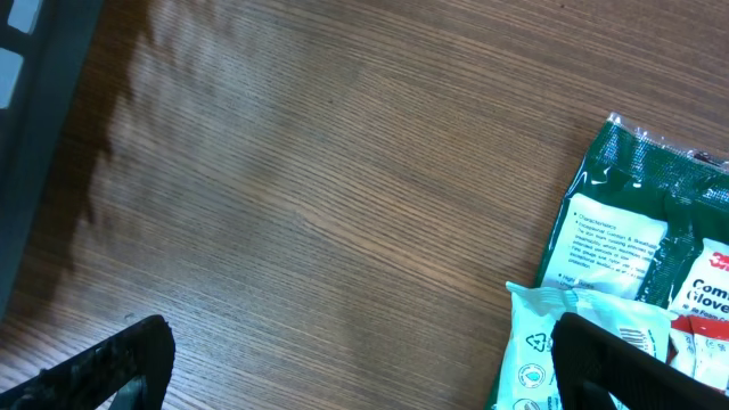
the package at pixel (x=636, y=320) along-axis offset from the fingertips (metres) = 0.07
the package at pixel (x=636, y=320) sideways correction (metres; use signs: + is right) = 0.14
